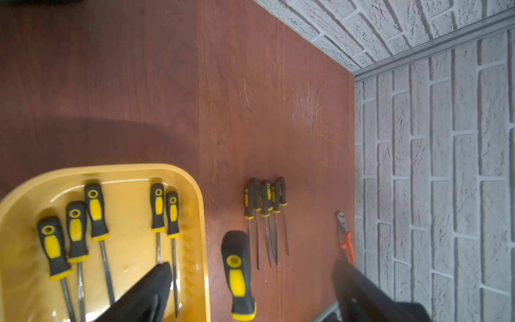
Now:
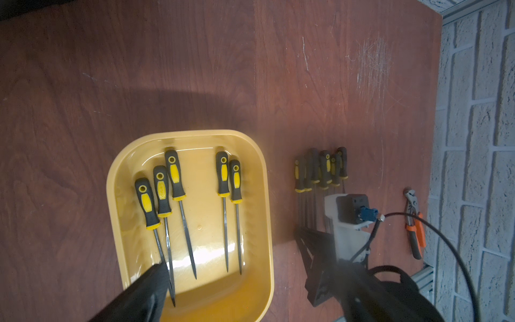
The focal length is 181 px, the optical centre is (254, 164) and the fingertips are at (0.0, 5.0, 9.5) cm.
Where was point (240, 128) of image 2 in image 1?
[178, 161]
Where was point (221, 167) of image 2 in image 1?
[155, 200]
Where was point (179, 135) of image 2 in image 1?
[103, 169]
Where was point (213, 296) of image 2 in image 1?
out of view
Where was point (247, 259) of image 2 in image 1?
[184, 298]
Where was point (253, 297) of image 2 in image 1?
out of view
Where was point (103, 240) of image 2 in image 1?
out of view
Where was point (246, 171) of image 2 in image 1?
[184, 203]
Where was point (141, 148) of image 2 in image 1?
[50, 183]
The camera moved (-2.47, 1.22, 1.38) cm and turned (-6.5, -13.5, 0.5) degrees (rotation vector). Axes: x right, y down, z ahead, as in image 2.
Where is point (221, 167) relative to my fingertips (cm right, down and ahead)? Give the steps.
Same point in image 1: (155, 200)
Lens distortion: small
Corrected for the turn = (155, 200) rotated by (6.5, 13.5, -0.5) degrees = (206, 177)
Parallax in x = 206 - 221 = -15 px
Pixels from centre = 206 - 254 = -48 px
Depth = (focal length * move right - pixels from centre * move ahead) / parallax = (181 * (-2.47) - (-48) * 1.38) / (-15) = (-447.07 - (-66.24)) / (-15) = -380.83 / (-15) = 25.4 cm
Right of the camera = (x - centre x) * depth / focal length = (221 - 254) * 25.4 / 181 = -4.6 cm
Down from the camera = (y - centre y) * depth / focal length = (167 - 164) * 25.4 / 181 = 0.4 cm
From the fingertips = (right, down, depth) - fingertips = (-4.6, 0.4, 25.4) - (0.0, 5.0, 9.5) = (-4.6, -4.6, 15.9) cm
Would closing now pinch that exact spot? no
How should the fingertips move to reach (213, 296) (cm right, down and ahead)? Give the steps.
Same point in image 1: out of view, so can't triangulate
Depth ≈ 27.0 cm
Right of the camera ≈ -6.1 cm
Down from the camera ≈ 18.5 cm
From the fingertips = (right, down, depth) - fingertips = (-6.1, 18.5, 27.0) - (0.0, 5.0, 9.5) = (-6.1, 13.5, 17.5) cm
Would closing now pinch that exact spot? no
